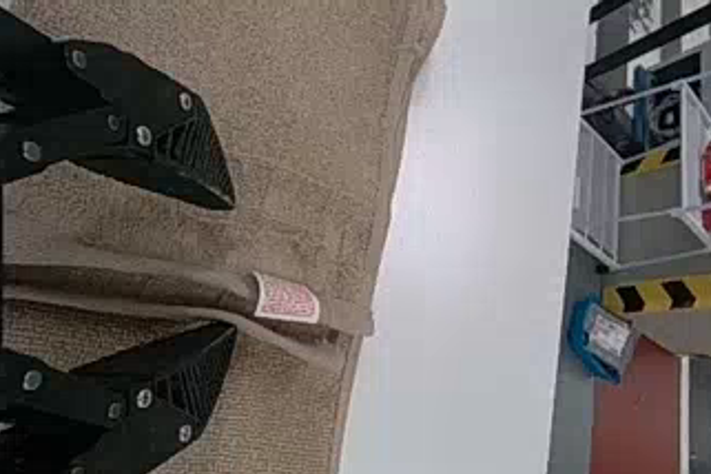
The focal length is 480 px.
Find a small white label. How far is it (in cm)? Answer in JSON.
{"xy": [286, 304], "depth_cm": 20.6}
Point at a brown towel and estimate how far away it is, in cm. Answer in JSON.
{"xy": [300, 67], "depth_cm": 24.5}
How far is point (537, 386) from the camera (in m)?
0.350
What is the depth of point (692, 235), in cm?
181.1
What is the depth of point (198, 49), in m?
0.214
